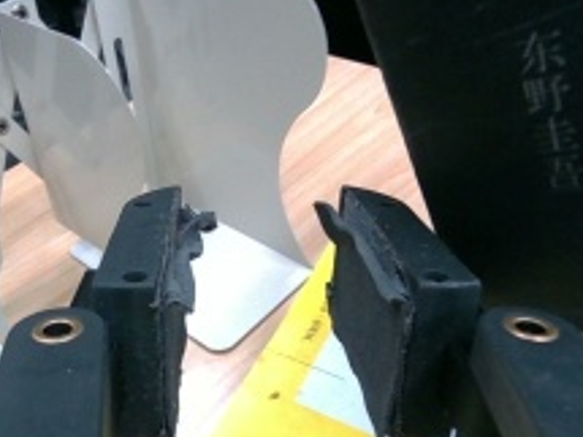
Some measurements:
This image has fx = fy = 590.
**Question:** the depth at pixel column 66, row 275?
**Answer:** It's about 35.1 cm away.

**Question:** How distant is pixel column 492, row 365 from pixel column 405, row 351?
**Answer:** About 1.4 cm, straight-line.

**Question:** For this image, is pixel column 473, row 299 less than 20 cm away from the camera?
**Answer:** yes

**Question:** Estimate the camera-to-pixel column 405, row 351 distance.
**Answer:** It's roughly 8.3 cm from the lens.

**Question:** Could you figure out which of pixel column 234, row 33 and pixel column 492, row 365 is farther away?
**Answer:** It would be pixel column 234, row 33.

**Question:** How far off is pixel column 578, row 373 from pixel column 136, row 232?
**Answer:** Just about 6.5 cm.

